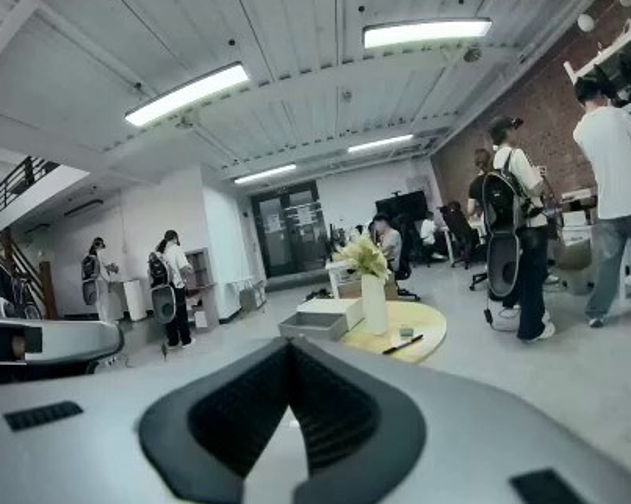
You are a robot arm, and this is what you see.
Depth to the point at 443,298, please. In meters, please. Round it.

2.8 m

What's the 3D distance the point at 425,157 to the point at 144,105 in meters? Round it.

5.2 m

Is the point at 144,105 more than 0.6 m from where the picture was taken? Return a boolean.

True

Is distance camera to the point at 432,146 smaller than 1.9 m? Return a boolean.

False

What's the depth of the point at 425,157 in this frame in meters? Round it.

4.8 m

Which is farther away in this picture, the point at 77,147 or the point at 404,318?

The point at 77,147

